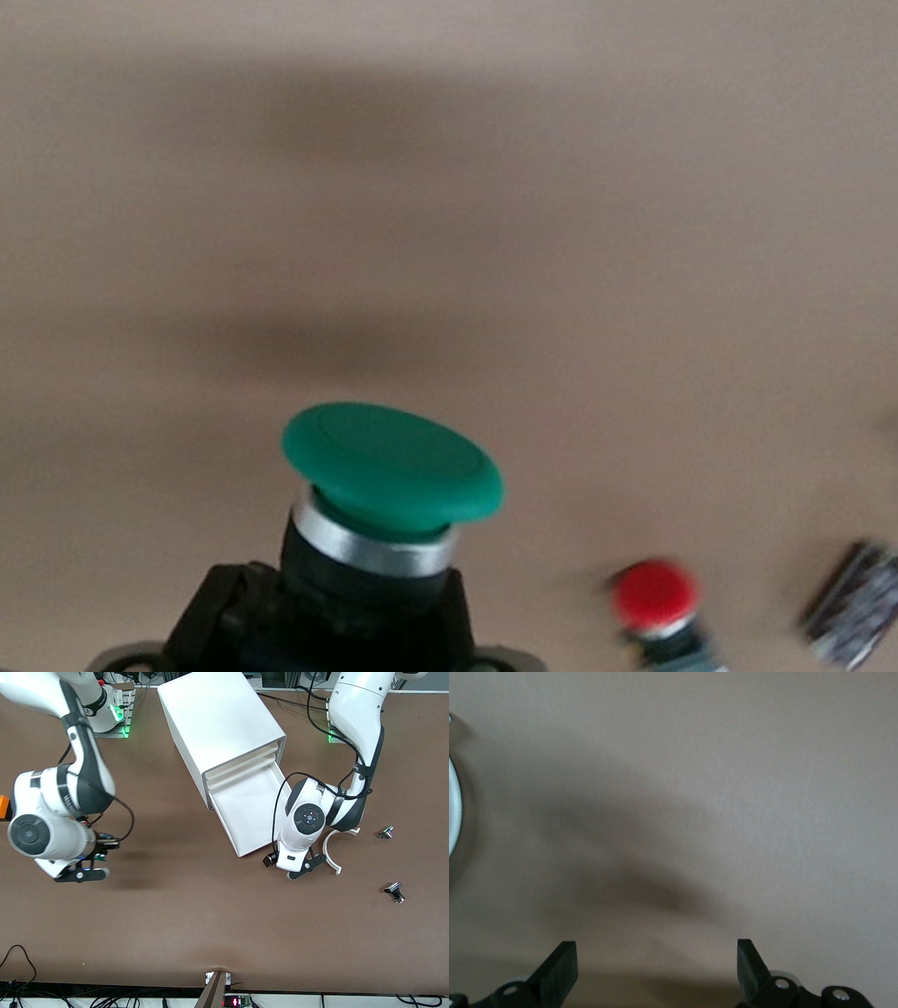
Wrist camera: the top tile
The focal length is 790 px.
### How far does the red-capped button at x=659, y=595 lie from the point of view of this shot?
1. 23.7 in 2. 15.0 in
2

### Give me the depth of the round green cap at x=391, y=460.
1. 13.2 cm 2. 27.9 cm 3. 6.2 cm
1

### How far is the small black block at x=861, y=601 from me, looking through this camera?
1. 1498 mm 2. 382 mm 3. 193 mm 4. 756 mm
2

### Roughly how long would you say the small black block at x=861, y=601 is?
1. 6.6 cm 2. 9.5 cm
1

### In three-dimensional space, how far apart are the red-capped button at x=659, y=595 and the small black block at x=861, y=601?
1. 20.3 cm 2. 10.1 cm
2

